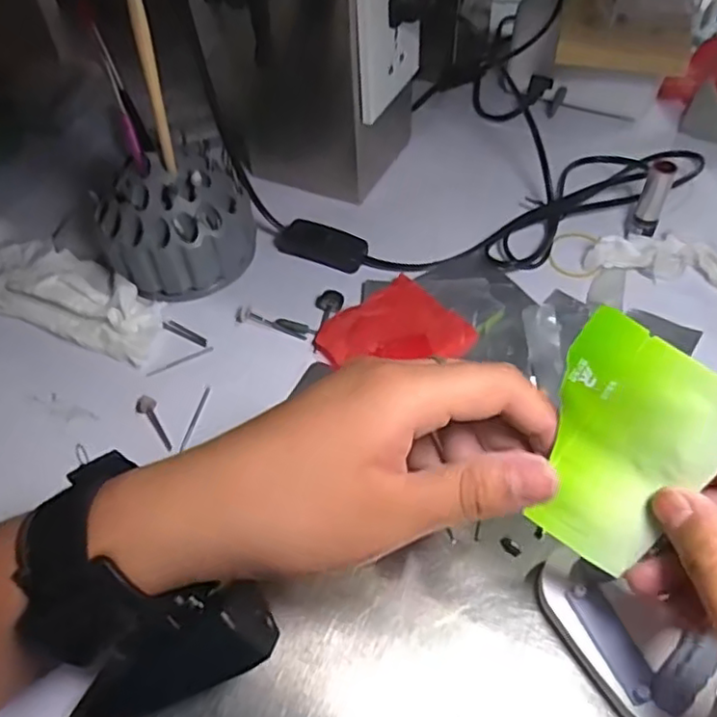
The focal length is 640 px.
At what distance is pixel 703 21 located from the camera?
61.0 cm

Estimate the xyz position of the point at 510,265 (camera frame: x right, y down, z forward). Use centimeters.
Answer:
(10.3, -6.3, 43.4)

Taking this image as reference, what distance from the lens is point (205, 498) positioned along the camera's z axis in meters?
0.22

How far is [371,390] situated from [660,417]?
10.5cm

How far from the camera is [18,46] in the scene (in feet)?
1.78

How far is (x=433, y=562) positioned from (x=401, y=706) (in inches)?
2.57

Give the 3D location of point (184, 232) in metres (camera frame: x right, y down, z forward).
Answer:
(-0.109, -0.079, 0.402)

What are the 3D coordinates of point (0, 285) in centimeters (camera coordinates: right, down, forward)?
(-24.7, -5.0, 44.3)

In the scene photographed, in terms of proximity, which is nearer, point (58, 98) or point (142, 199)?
point (142, 199)

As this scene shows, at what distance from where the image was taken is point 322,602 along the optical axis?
301mm

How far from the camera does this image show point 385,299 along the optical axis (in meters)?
0.42

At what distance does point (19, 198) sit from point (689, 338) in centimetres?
50.4

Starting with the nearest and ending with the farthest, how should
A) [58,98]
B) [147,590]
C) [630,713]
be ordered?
[147,590], [630,713], [58,98]

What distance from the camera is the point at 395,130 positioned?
1.650ft

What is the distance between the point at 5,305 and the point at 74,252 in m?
0.06

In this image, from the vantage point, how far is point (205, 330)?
41.4 centimetres

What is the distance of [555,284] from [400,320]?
0.367 feet

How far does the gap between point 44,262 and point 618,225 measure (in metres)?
0.41

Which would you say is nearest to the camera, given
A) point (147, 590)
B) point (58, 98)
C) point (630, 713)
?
point (147, 590)

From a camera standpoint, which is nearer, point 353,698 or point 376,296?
point 353,698

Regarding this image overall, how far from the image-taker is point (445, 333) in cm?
39.5

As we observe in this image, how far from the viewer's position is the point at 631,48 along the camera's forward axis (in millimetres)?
474

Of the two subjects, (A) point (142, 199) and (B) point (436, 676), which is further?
(A) point (142, 199)
